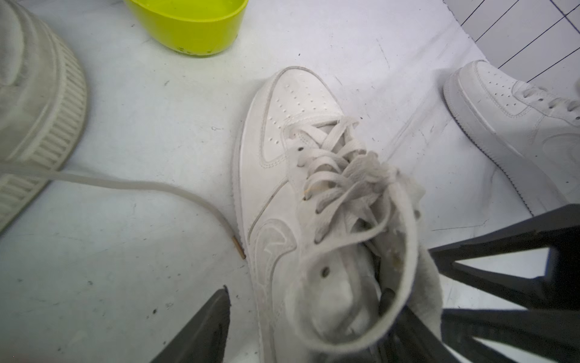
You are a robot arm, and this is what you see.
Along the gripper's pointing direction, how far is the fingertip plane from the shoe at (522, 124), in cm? Approximately 20 centimetres
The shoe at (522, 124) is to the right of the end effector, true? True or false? True
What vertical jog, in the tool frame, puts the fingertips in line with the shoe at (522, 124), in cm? 3 centimetres up
